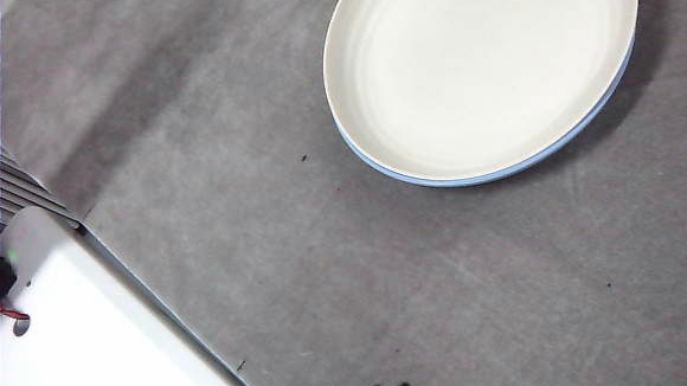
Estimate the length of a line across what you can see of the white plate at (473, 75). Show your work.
Physical size ≈ 18.7 cm
Edges: (325, 89), (614, 89)
Apparent size = 614 − 325 = 289 px
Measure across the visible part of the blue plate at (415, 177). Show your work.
Physical size ≈ 18.7 cm
Edges: (325, 89), (615, 89)
Apparent size = 615 − 325 = 290 px
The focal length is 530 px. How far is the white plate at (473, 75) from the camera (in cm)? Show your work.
Depth = focal length × physical size / apparent size = 530 × 18.7 / 289 = 34.3 cm
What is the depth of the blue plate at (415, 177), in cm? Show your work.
Depth = focal length × physical size / apparent size = 530 × 18.7 / 290 = 34.2 cm
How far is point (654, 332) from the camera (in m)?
0.281
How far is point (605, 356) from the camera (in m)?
0.286
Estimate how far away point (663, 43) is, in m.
0.327
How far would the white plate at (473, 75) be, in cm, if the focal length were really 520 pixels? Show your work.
Depth = focal length × physical size / apparent size = 520 × 18.7 / 289 = 33.6 cm
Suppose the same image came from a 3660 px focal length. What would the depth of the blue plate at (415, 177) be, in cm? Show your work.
Depth = focal length × physical size / apparent size = 3660 × 18.7 / 290 = 236.0 cm
